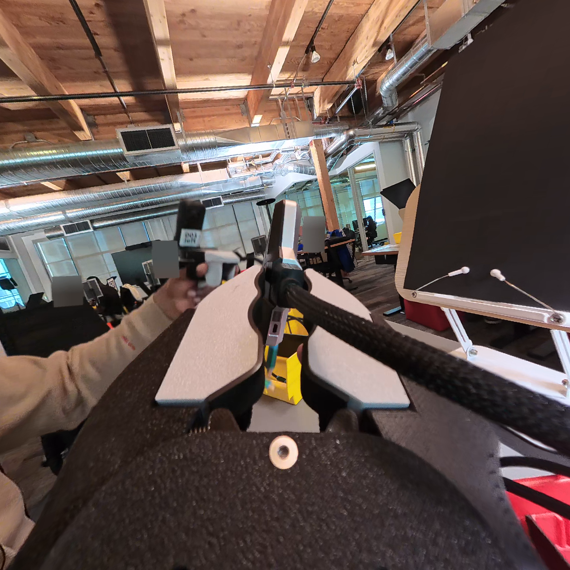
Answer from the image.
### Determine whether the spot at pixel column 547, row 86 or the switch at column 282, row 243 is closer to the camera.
From the camera's viewpoint, the closer of the spot at pixel column 547, row 86 and the switch at column 282, row 243 is the switch at column 282, row 243.

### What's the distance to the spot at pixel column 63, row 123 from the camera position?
In this image, the depth of the spot at pixel column 63, row 123 is roughly 3.32 m.

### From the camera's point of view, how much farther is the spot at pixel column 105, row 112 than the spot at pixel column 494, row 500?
Compared with the spot at pixel column 494, row 500, the spot at pixel column 105, row 112 is farther from the lens by 3.40 m.

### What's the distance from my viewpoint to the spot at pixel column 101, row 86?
The camera sees the spot at pixel column 101, row 86 at a depth of 3.00 m.

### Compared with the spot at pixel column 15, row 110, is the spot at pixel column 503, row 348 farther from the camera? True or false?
False

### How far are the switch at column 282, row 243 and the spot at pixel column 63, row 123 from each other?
The distance separating the switch at column 282, row 243 and the spot at pixel column 63, row 123 is roughly 4.94 m.

